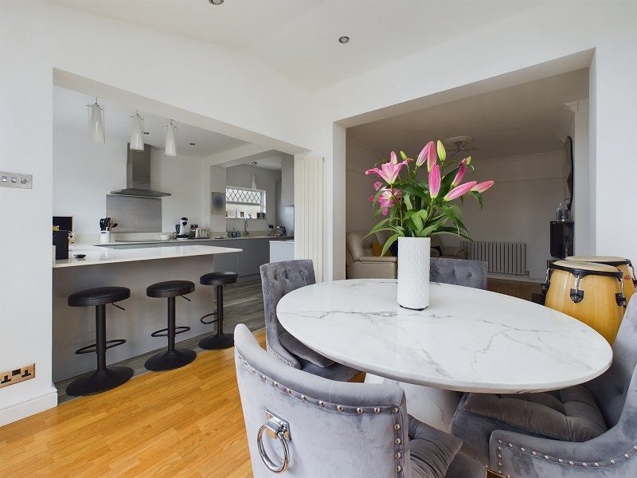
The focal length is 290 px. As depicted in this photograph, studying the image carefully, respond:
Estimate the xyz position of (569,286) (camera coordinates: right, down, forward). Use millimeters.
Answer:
(1187, 224, 1354)

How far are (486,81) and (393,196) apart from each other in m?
1.94

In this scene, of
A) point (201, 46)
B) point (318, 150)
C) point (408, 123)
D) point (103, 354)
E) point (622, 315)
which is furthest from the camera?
point (408, 123)

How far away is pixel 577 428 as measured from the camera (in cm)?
83

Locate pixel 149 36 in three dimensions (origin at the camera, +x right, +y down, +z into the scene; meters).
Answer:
(-1.28, -1.53, 2.16)

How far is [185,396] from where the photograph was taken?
192 centimetres

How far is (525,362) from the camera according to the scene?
0.73 m

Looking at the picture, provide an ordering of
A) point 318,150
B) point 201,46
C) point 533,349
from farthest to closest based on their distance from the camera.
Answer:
1. point 318,150
2. point 201,46
3. point 533,349

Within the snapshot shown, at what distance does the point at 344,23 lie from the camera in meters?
2.31

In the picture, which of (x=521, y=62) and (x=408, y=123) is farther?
(x=408, y=123)

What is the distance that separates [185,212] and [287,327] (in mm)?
5494

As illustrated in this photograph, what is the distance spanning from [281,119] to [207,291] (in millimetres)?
2041

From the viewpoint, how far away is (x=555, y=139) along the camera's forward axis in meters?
4.93

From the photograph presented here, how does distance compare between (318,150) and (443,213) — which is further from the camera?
(318,150)

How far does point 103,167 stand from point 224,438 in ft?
16.2

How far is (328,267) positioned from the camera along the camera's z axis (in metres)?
3.48

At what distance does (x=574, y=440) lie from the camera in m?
0.83

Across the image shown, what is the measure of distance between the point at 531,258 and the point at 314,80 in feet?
18.3

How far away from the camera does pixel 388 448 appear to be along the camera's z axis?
0.43 m

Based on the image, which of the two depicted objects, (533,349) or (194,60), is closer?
(533,349)

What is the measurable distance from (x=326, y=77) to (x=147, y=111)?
1.88 meters

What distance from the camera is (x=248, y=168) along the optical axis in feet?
22.9

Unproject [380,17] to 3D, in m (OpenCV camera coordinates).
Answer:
(0.48, -1.73, 2.24)
